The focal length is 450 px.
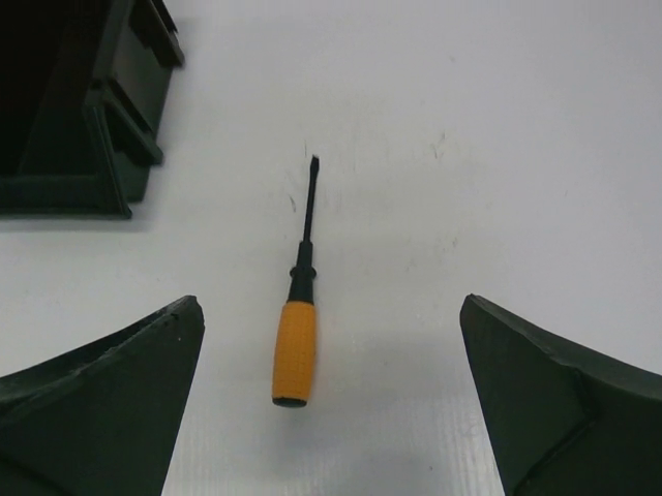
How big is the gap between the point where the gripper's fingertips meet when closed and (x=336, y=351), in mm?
110

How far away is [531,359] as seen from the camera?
97 millimetres

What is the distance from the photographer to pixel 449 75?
32.1 cm

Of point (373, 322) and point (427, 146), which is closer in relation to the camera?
point (373, 322)

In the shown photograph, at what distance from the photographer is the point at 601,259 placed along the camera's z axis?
25.9 cm

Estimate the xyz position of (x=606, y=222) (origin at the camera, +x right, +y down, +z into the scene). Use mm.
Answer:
(167, -15, 268)

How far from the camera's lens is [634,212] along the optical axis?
0.27m

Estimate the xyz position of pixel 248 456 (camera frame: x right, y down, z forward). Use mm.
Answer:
(-43, 110, 235)

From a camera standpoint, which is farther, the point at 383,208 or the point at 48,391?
the point at 383,208

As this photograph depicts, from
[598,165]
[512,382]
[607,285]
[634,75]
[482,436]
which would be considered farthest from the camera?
[634,75]

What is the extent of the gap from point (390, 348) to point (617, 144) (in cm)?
20.1

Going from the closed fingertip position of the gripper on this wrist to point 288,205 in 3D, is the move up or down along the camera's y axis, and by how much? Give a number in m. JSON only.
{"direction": "up", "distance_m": 0.046}

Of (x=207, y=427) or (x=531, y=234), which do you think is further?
(x=531, y=234)

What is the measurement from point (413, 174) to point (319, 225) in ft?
0.23

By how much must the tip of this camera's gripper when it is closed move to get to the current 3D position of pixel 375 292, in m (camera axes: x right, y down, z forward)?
(0.026, 0.008, 0.114)

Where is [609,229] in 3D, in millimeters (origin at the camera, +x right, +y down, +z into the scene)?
(168, -11, 266)

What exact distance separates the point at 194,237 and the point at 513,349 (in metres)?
0.23

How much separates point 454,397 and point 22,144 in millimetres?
338

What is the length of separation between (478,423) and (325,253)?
12.7 centimetres

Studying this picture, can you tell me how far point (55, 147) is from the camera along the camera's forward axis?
0.33 meters

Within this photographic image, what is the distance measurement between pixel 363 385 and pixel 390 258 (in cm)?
7.6

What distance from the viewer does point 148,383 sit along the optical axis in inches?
4.24

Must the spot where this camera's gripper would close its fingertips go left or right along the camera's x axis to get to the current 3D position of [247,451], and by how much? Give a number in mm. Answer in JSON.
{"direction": "left", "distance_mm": 44}

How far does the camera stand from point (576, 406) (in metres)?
0.08

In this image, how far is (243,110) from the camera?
0.33m

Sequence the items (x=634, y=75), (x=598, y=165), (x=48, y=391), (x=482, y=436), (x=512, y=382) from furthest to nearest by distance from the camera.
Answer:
(x=634, y=75) → (x=598, y=165) → (x=482, y=436) → (x=512, y=382) → (x=48, y=391)

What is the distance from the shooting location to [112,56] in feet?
0.82
